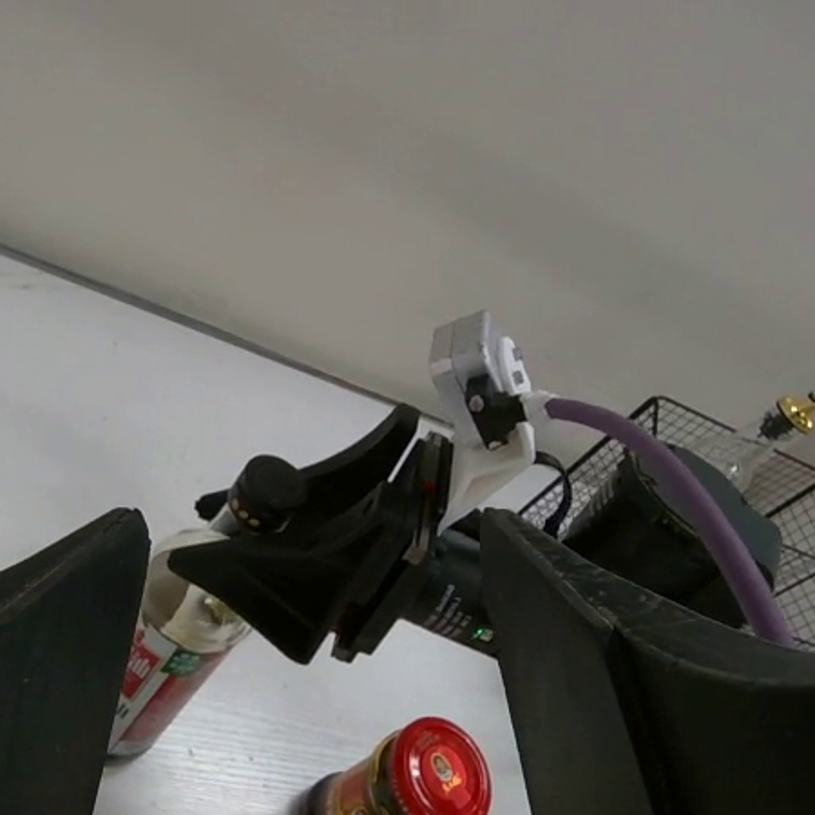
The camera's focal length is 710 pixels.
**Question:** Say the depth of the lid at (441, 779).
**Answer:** That's 39.3 cm.

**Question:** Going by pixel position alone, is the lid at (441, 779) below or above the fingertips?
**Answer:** The lid at (441, 779) appears below the fingertips in the picture.

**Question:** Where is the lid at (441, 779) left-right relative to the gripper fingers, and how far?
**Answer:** Around 6.3 cm to the right.

